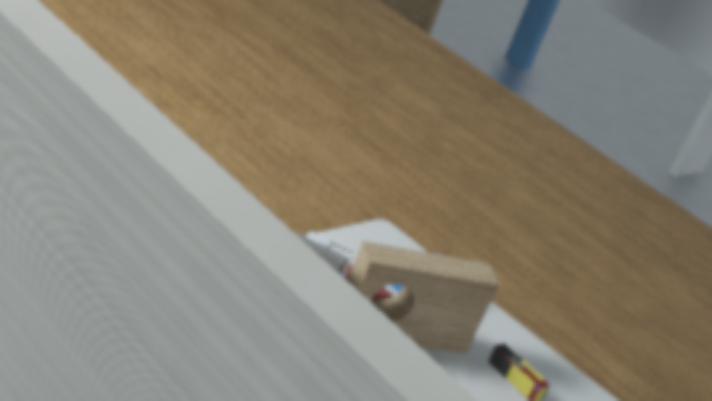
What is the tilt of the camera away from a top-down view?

64 degrees

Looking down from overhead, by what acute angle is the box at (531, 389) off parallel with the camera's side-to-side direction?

52 degrees

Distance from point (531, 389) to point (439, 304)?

4.8in

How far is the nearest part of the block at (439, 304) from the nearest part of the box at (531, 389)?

0.8in

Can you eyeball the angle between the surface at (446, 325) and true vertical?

0 degrees

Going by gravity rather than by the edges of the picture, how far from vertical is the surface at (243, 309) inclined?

0 degrees

